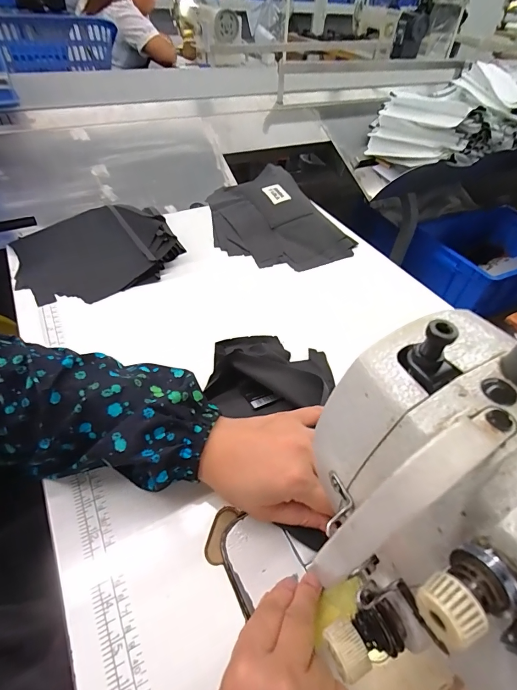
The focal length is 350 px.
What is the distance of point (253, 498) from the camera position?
0.28 meters

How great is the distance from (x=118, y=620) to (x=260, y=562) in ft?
0.35

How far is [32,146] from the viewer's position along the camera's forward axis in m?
0.74

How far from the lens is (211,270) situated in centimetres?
54.7

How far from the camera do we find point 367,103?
1082 millimetres

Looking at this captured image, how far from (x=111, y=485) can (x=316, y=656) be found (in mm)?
203

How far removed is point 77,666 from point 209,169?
87.4 centimetres

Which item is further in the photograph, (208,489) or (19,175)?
(19,175)

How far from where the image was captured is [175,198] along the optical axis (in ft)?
2.57

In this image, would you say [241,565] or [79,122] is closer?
[241,565]

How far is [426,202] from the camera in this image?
53.60 inches

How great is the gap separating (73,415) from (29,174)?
66.1 cm

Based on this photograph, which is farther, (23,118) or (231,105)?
(231,105)

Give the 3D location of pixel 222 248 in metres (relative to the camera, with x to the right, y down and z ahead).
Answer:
(-0.059, -0.155, 0.570)

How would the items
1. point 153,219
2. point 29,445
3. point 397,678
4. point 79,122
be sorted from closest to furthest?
1. point 397,678
2. point 29,445
3. point 153,219
4. point 79,122

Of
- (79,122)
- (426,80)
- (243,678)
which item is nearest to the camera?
(243,678)

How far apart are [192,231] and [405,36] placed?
2.16m

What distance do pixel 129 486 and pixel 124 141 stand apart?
30.72 inches

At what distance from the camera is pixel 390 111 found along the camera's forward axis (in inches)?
38.52

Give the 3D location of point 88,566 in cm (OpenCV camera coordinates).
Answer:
(-12.9, 16.8, 26.9)

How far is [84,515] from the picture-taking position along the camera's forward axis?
0.962 feet

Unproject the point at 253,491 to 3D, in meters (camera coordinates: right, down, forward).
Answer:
(-0.004, 0.114, 0.275)

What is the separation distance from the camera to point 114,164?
0.78 metres
